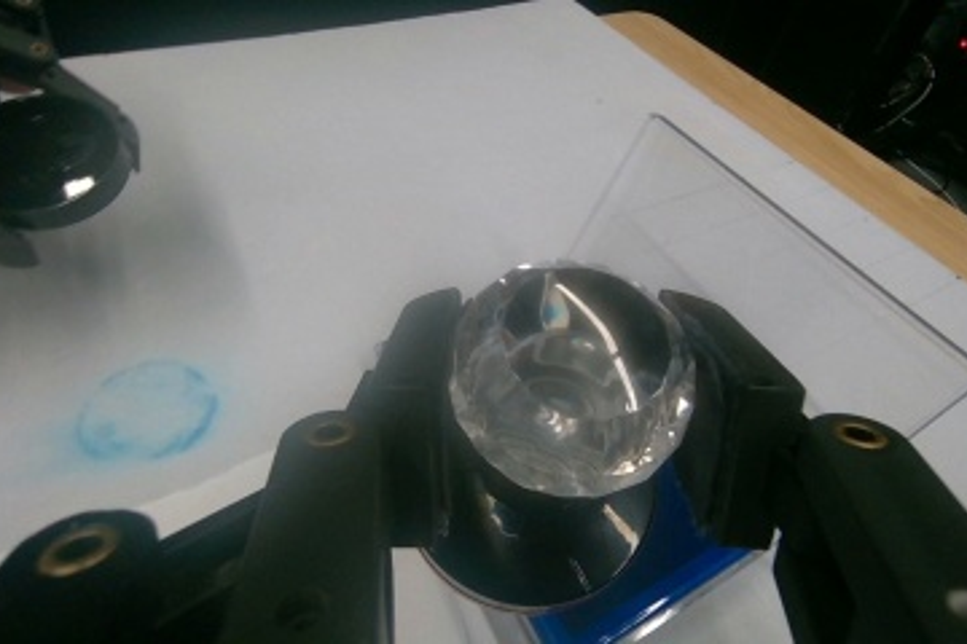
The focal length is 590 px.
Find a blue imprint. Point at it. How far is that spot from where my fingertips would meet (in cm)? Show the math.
Where the fingertips would meet: pixel (557, 366), depth ≈ 11.2 cm
Blue imprint: pixel (146, 417), depth ≈ 21.7 cm
Forward = object depth - fingertip depth = 21.7 - 11.2 = 10.5 cm
Right of the fingertips ≈ -14.5 cm
Down from the fingertips ≈ 2.7 cm
Straight-line distance = sqrt(forward^2 + right^2 + down^2) = sqrt(10.5^2 + (-14.5)^2 + 2.7^2) = 18.1 cm
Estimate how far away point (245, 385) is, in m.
0.230
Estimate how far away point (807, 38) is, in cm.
124.6
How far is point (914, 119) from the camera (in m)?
1.640
